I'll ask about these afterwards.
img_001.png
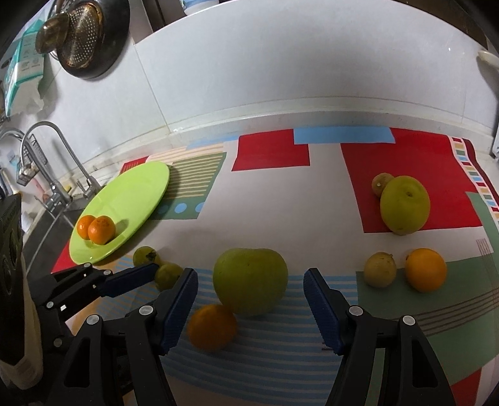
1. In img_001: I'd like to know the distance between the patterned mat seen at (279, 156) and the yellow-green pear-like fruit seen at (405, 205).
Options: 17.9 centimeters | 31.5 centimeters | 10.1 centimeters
17.9 centimeters
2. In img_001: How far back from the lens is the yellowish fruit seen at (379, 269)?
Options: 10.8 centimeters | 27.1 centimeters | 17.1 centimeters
10.8 centimeters
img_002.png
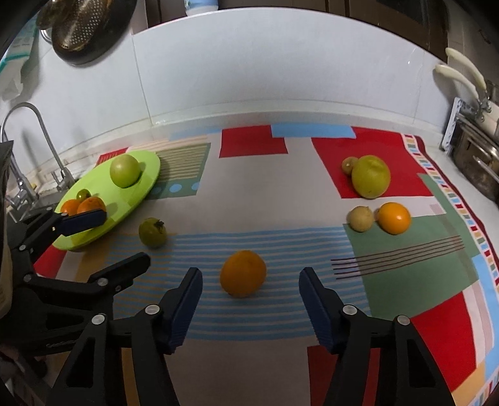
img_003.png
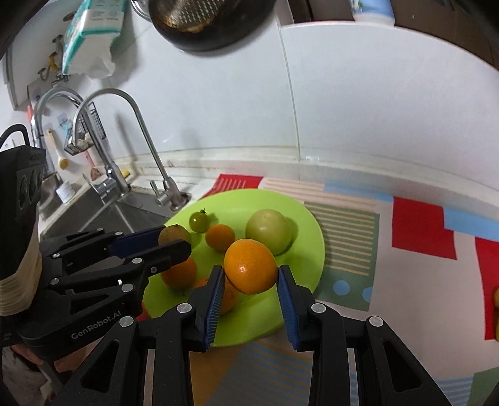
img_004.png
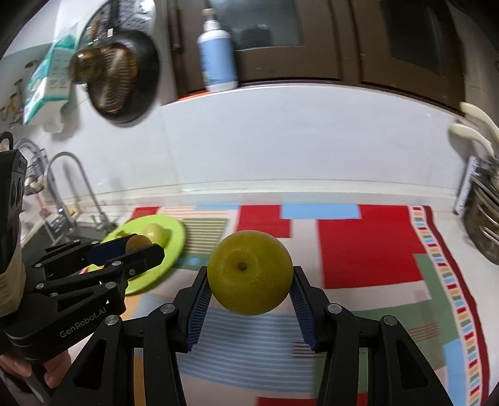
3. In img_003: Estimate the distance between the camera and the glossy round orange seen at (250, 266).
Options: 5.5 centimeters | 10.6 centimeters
10.6 centimeters
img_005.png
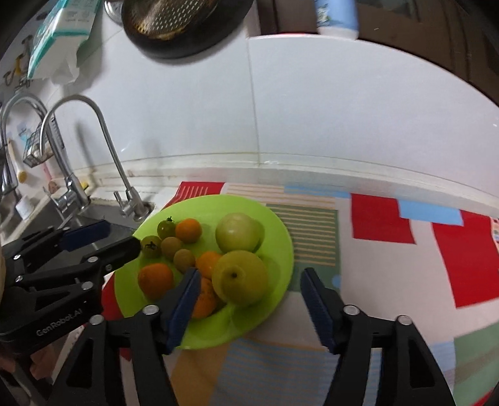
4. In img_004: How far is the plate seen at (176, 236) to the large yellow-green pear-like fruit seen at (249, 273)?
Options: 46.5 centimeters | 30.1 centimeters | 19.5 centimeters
30.1 centimeters
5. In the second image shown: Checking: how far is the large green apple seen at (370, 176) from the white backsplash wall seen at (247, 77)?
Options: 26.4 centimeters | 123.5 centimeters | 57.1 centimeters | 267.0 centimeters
26.4 centimeters
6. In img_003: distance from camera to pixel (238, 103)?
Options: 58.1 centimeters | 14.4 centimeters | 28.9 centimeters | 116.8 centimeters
28.9 centimeters
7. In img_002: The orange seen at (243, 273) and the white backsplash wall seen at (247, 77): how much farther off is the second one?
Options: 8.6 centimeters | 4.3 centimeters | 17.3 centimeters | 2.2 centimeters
17.3 centimeters
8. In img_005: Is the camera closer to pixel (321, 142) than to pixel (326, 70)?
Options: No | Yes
No
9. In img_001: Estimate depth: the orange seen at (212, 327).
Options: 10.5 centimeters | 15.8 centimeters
10.5 centimeters
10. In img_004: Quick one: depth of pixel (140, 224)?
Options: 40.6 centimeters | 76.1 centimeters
40.6 centimeters
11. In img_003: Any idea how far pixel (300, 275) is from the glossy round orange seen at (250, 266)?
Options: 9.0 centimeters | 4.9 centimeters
9.0 centimeters
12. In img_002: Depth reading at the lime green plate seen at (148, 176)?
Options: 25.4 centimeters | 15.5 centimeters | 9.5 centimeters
25.4 centimeters
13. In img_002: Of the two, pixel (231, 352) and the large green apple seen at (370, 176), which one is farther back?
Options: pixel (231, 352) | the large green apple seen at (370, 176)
the large green apple seen at (370, 176)
